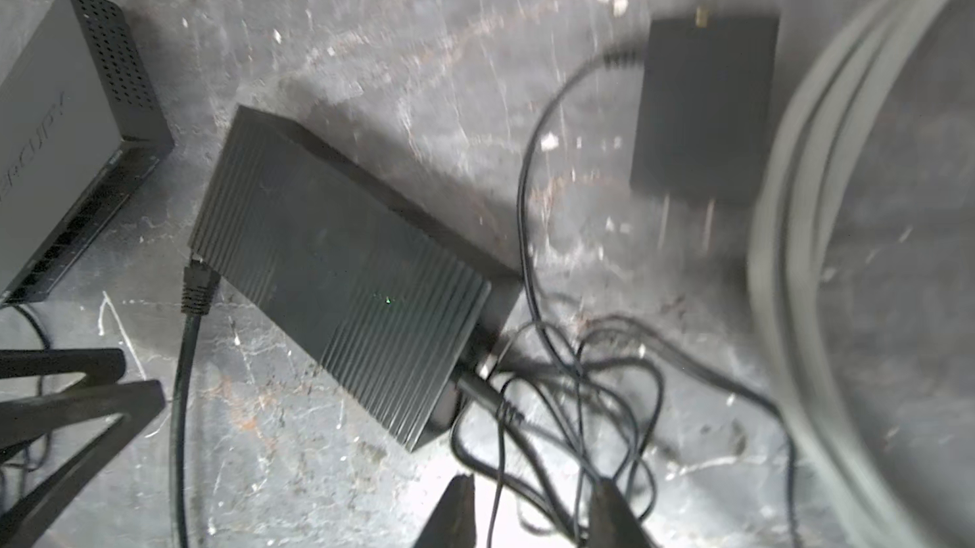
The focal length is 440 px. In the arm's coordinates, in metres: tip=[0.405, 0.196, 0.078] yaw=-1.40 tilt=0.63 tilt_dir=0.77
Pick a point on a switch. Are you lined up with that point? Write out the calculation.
Switch: pixel (44, 136)
Where the gripper would land if lowered straight down: (602, 401)
Gap right in the image ≈ -0.310 m
Gap up in the image ≈ 0.115 m
Image right, in the arm's axes = (cos(yaw), sin(yaw)) = (cos(-1.40), sin(-1.40)) = (0.170, -0.985)
Image up, in the arm's axes = (-sin(yaw), cos(yaw)) = (0.985, 0.170)
Move = gap right × image right + gap up × image up = -0.310 × (0.170, -0.985) + 0.115 × (0.985, 0.170) = (0.061, 0.325) m
Target = tip + move = (0.405, 0.196) + (0.061, 0.325) = (0.466, 0.521) m
Length of the move = √(0.061² + 0.325²) = 0.331 m
Lined up (within 0.02 m)? 0.331 ≥ 0.02, so no
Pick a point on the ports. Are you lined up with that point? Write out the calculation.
Ports: pixel (65, 252)
Where the gripper would land if lowered straight down: (602, 401)
Gap right in the image ≈ -0.324 m
Gap up in the image ≈ 0.054 m
Image right, in the arm's axes = (cos(yaw), sin(yaw)) = (cos(-1.40), sin(-1.40)) = (0.170, -0.985)
Image up, in the arm's axes = (-sin(yaw), cos(yaw)) = (0.985, 0.170)
Move = gap right × image right + gap up × image up = -0.324 × (0.170, -0.985) + 0.054 × (0.985, 0.170) = (-0.002, 0.328) m
Target = tip + move = (0.405, 0.196) + (-0.002, 0.328) = (0.403, 0.524) m
Length of the move = √((-0.002)² + 0.328²) = 0.328 m
Lined up (within 0.02 m)? 0.328 ≥ 0.02, so no
